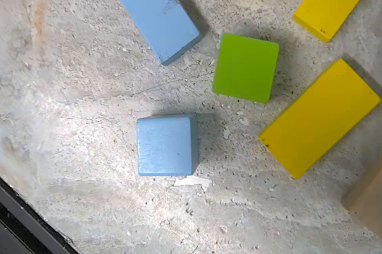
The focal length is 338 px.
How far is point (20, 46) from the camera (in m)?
0.227
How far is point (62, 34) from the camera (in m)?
0.223
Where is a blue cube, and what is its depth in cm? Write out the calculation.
Location: (165, 146)
Edge pixels: (166, 115), (168, 176)
Size in the image = √((168 - 166)² + (176 - 115)²) = 61 px
True size ≈ 3.1 cm
Depth = focal length · true size / size in the image = 338 · 3.1 / 61 = 17.2 cm
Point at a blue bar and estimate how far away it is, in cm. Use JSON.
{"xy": [153, 7], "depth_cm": 19.8}
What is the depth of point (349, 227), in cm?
19.7
